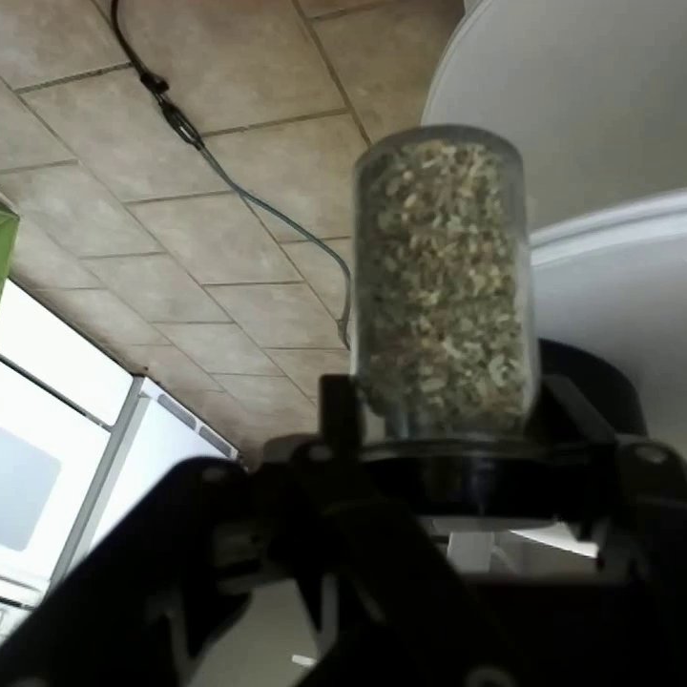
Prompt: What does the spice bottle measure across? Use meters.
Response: 0.040

